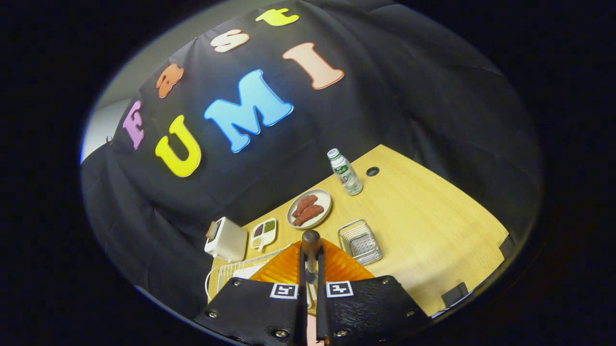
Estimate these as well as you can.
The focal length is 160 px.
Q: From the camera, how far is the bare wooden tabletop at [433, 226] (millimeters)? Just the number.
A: 267
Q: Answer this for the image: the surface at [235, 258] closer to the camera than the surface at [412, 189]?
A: no
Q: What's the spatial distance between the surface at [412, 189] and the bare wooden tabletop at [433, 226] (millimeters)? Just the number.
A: 158
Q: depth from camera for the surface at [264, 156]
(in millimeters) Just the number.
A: 655
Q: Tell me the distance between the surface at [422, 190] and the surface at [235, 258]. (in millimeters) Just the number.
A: 709
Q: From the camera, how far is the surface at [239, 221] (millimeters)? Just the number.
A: 769
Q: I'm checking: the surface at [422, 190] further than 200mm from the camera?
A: yes
